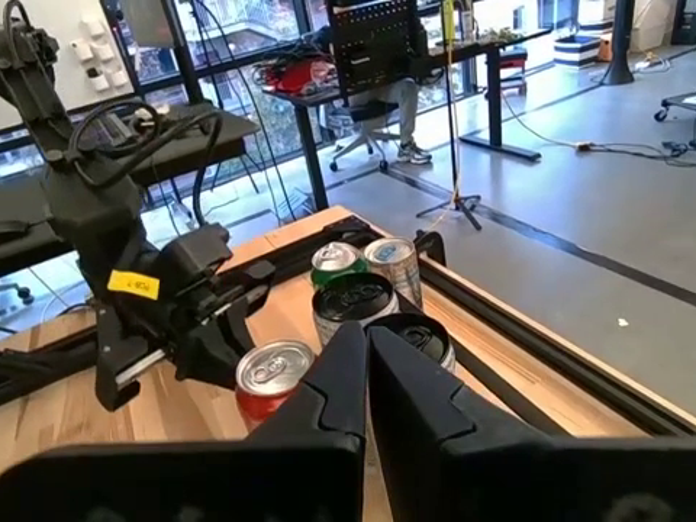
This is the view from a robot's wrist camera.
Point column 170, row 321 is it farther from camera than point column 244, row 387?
yes
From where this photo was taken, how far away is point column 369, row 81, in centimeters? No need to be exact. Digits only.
243
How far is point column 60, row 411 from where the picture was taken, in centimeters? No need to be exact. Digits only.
56
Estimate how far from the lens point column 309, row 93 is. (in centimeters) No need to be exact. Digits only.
251
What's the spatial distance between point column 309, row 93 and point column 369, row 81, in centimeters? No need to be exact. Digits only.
33
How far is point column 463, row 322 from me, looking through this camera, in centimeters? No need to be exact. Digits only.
57
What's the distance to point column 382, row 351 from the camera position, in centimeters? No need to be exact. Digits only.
9
